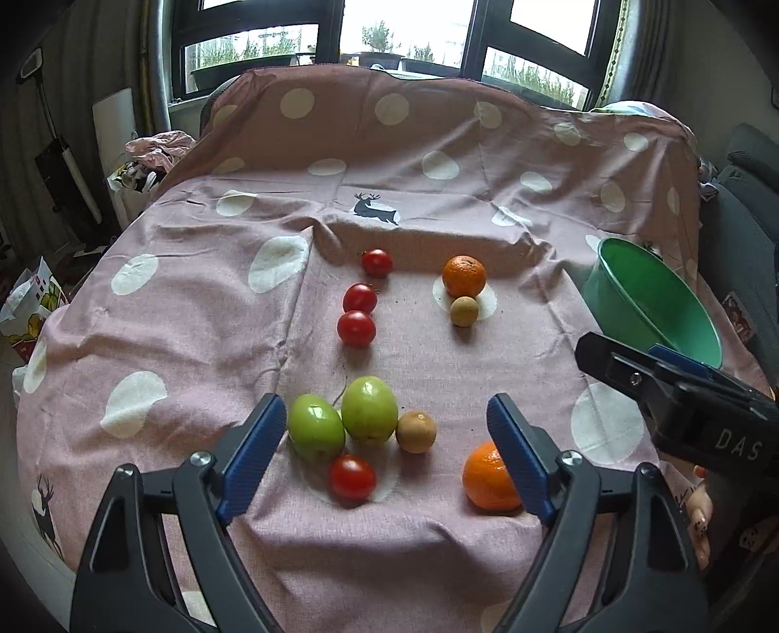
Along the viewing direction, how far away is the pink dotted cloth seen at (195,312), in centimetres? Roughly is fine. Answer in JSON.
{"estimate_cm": 23}
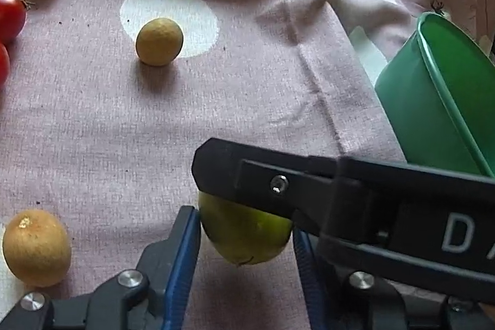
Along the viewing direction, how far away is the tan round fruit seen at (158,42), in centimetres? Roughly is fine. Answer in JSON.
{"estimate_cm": 16}
